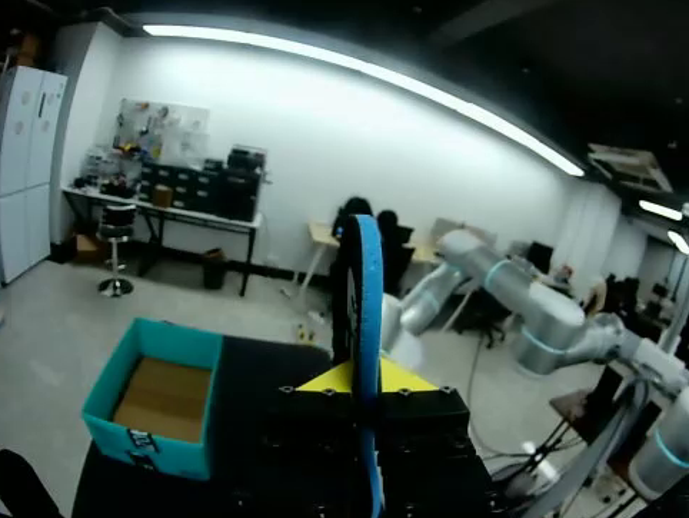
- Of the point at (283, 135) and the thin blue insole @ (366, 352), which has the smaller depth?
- the thin blue insole @ (366, 352)
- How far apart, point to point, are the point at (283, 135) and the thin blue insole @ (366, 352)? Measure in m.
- 3.256 meters
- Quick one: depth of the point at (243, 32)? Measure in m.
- 2.018 meters
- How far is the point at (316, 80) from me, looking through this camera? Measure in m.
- 2.858 meters
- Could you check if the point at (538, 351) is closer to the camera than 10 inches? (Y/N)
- N
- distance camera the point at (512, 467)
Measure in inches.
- 40.2 inches
